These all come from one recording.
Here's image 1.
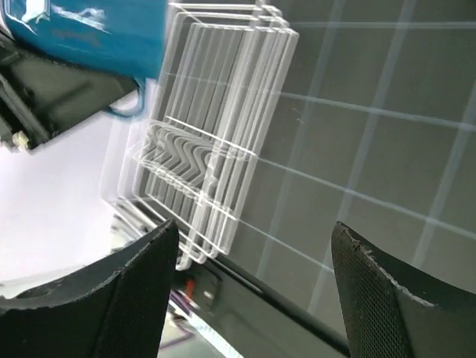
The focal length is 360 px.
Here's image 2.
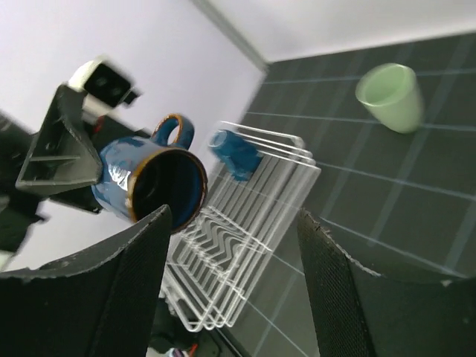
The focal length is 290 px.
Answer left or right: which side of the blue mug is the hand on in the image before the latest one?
right
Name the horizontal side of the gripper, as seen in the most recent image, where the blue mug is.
left
